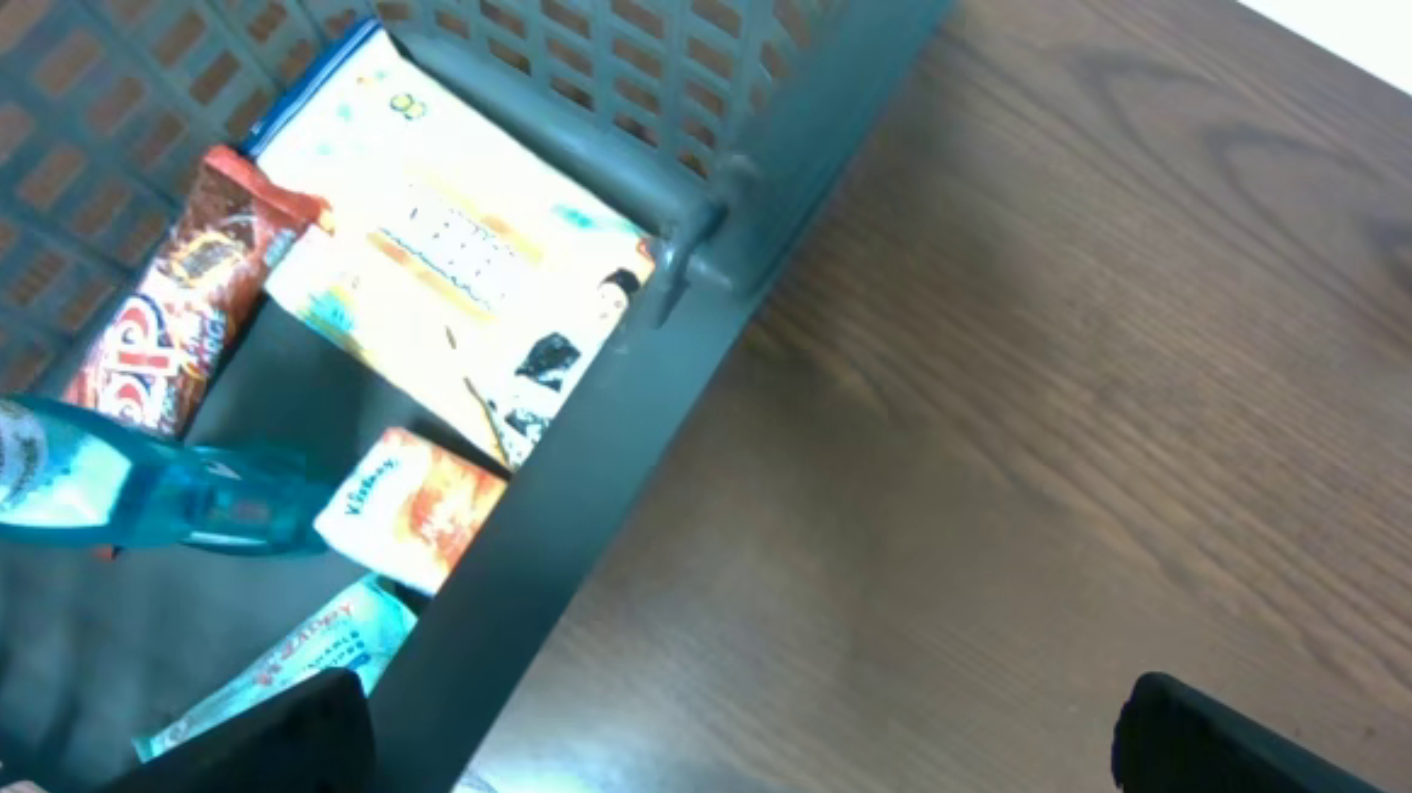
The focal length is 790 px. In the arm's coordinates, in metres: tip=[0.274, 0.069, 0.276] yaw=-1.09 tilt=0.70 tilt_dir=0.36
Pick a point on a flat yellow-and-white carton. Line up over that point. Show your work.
Flat yellow-and-white carton: at (442, 243)
Where the gripper would land: (672, 648)
Error right in the image ≈ -0.107 m
Error up in the image ≈ 0.172 m
Image right, in the arm's axes = (cos(yaw), sin(yaw)) = (cos(-1.09), sin(-1.09)) = (0.462, -0.887)
Image up, in the arm's axes = (-sin(yaw), cos(yaw)) = (0.887, 0.462)
Move = error right · image right + error up · image up = -0.107 · (0.462, -0.887) + 0.172 · (0.887, 0.462) = (0.103, 0.174) m
New position = tip + move = (0.274, 0.069) + (0.103, 0.174) = (0.377, 0.243) m
Length of the move = √(0.103² + 0.174²) = 0.202 m
Lined up before moving (within 0.02 m)? 0.202 ≥ 0.02, so no
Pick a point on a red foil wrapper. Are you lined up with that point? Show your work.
Red foil wrapper: at (188, 289)
Where the gripper would land: (672, 648)
Error right in the image ≈ -0.213 m
Error up in the image ≈ 0.149 m
Image right, in the arm's axes = (cos(yaw), sin(yaw)) = (cos(-1.09), sin(-1.09)) = (0.462, -0.887)
Image up, in the arm's axes = (-sin(yaw), cos(yaw)) = (0.887, 0.462)
Move = error right · image right + error up · image up = -0.213 · (0.462, -0.887) + 0.149 · (0.887, 0.462) = (0.034, 0.258) m
New position = tip + move = (0.274, 0.069) + (0.034, 0.258) = (0.308, 0.327) m
Length of the move = √(0.034² + 0.258²) = 0.260 m
Lined up (within 0.02 m)? 0.260 ≥ 0.02, so no
